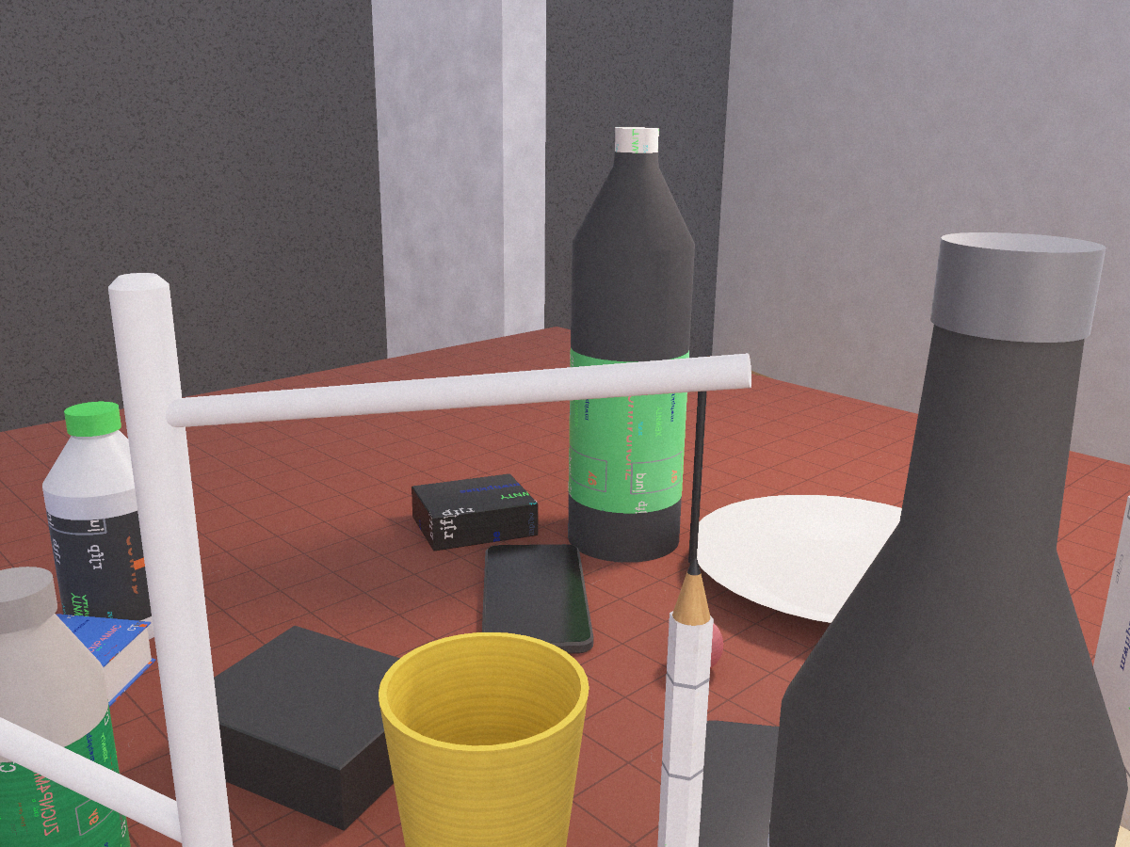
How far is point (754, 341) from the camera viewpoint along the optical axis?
4.301 metres

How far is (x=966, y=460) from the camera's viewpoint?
0.646 ft

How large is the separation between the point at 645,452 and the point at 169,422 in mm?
524

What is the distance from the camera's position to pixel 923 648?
8.01 inches

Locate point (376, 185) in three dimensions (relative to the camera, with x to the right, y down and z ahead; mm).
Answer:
(-700, -882, 3635)

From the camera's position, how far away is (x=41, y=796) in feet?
1.233

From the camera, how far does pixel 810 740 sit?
22.0cm

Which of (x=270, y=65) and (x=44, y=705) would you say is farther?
(x=270, y=65)

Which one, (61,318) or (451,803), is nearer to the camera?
(451,803)

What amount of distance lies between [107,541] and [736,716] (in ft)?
1.264

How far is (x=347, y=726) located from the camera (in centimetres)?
47.9

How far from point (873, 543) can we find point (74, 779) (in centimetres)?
62.9

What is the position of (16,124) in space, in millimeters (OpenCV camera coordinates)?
(-1710, -932, 3055)

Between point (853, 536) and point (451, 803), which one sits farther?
point (853, 536)

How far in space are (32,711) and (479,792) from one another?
0.172 metres

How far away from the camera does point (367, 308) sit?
12.305 feet

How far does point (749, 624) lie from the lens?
649mm
